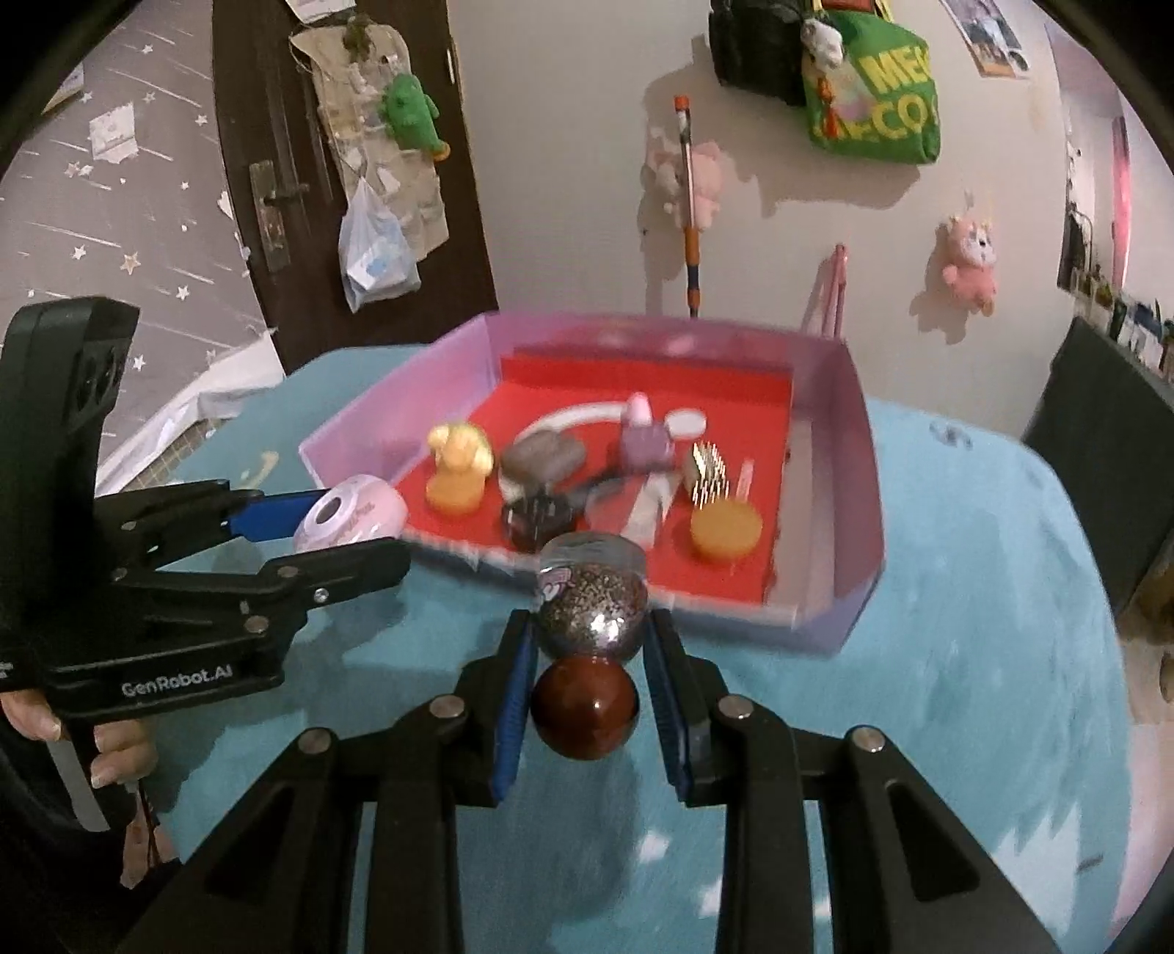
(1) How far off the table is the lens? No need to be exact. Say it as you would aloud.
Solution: eighteen centimetres
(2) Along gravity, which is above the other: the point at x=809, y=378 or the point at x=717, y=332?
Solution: the point at x=717, y=332
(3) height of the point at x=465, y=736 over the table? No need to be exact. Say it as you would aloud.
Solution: eleven centimetres
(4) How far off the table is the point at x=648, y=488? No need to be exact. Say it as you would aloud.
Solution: zero centimetres
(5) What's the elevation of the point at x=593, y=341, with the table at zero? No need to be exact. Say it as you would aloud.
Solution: four centimetres
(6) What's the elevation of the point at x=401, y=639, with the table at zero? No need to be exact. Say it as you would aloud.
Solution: zero centimetres
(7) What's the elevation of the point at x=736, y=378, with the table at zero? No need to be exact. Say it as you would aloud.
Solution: three centimetres
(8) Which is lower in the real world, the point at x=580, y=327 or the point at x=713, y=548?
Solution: the point at x=713, y=548
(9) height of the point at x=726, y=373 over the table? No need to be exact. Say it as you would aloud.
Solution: three centimetres
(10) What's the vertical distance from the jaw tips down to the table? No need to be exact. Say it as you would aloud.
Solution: seven centimetres
